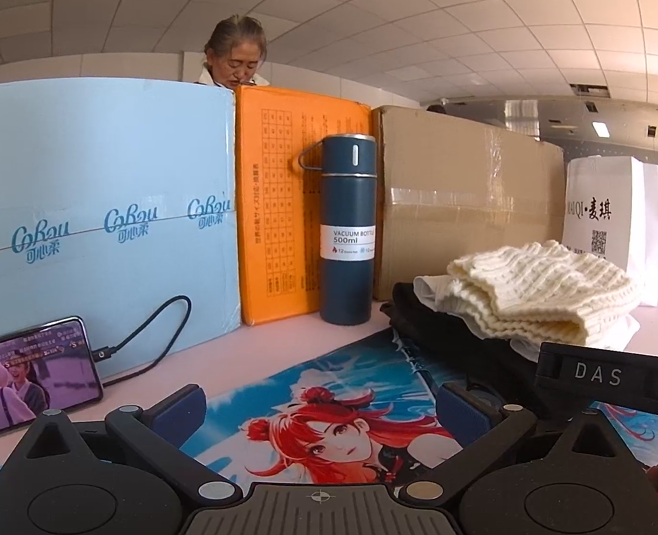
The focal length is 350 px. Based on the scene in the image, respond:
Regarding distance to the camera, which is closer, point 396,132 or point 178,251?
point 178,251

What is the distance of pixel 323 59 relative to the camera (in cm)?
395.4

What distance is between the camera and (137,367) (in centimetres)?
29.3

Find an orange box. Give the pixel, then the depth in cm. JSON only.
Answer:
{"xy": [283, 201], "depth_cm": 41.3}

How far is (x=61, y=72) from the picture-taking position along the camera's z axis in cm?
247.4

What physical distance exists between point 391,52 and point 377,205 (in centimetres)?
408.7

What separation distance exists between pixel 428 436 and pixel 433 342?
119 mm

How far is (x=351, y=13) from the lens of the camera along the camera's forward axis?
8.916 ft

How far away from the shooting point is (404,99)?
5281 mm

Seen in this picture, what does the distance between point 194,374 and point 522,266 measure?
13.59 inches

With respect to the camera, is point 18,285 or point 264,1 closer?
point 18,285

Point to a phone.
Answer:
[17, 381]

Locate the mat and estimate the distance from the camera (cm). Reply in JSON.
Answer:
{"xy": [320, 401], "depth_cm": 25.7}

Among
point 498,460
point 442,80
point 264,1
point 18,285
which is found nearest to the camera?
point 498,460

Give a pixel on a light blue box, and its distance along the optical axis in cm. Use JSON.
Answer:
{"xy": [82, 201], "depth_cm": 24.2}

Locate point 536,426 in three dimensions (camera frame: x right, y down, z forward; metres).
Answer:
(0.059, 0.043, 0.080)

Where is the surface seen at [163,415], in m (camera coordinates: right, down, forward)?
(-0.052, 0.045, 0.095)

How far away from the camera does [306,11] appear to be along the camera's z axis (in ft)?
8.81

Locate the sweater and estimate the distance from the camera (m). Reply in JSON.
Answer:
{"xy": [534, 291], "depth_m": 0.309}

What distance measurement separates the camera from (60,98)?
20.6 centimetres

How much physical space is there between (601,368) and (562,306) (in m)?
0.14

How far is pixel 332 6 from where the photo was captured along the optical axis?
102.18 inches

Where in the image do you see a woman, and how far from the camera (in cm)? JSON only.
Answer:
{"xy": [235, 58], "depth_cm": 86.6}
